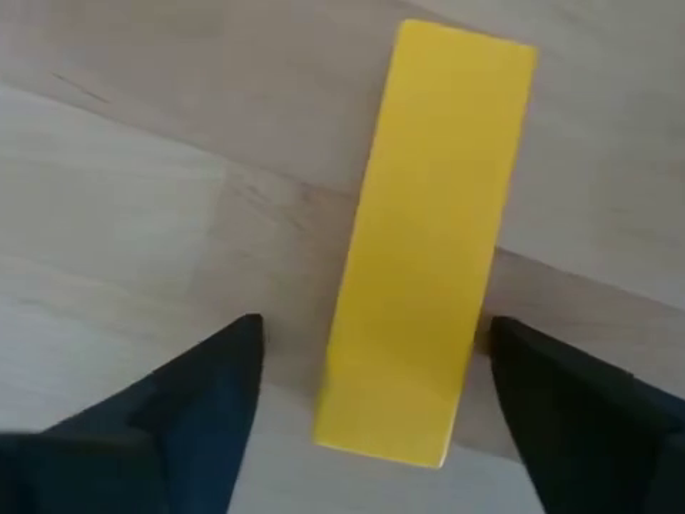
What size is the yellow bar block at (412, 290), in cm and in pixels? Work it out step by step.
Physical size ≈ 8.2 cm
Edges: (375, 456), (470, 31)
Apparent size = √((470 − 375)² + (456 − 31)²) = 435 px
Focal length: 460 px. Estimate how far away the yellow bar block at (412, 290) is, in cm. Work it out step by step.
Distance = focal length × physical size / apparent size = 460 × 8.2 / 435 = 8.7 cm
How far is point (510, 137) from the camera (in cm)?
8.6
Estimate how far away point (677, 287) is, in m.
0.11
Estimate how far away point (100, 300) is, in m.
0.11
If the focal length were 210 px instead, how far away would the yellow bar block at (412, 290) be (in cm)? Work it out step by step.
Distance = focal length × physical size / apparent size = 210 × 8.2 / 435 = 4.0 cm
